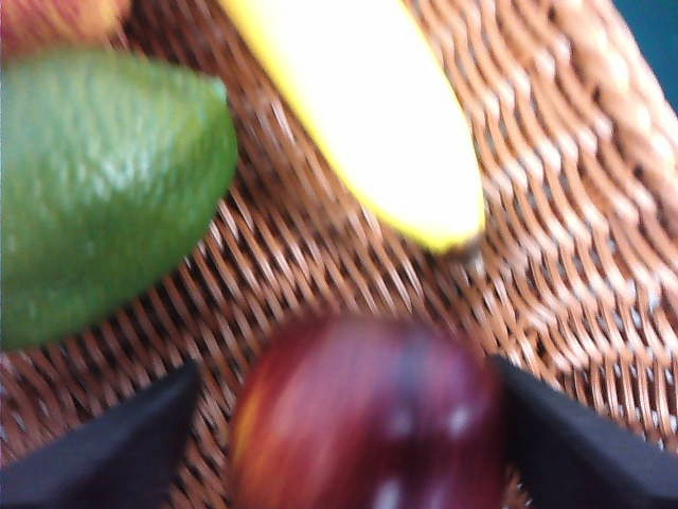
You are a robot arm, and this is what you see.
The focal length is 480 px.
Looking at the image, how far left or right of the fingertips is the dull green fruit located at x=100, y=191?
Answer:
Left 0.050 metres
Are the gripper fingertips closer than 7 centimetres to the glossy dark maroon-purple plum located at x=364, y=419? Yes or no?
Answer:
Yes
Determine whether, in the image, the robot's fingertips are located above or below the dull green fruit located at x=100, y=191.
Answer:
Below
